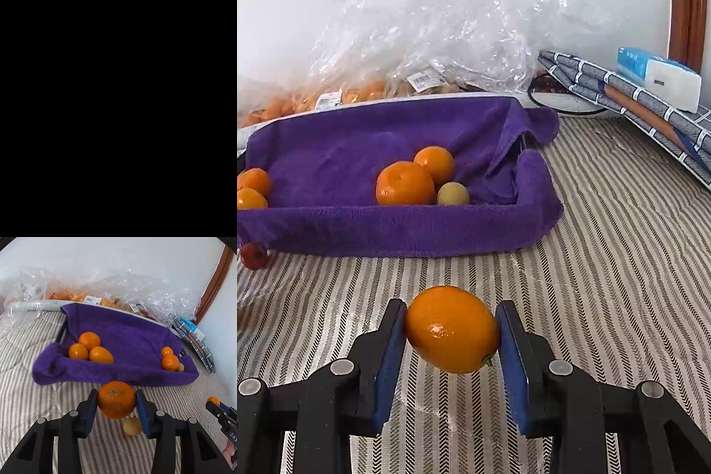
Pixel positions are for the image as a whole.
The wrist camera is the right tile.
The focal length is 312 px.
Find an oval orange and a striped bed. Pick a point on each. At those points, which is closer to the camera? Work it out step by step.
Oval orange: at (453, 329), depth ≈ 10.2 cm
Striped bed: at (673, 290), depth ≈ 16.4 cm
Comparison: 10.2 < 16.4
Closer: oval orange
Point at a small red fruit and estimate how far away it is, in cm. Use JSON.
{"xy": [253, 255], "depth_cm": 20.8}
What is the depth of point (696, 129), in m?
0.21
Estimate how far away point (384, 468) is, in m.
0.11
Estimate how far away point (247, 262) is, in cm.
20.5
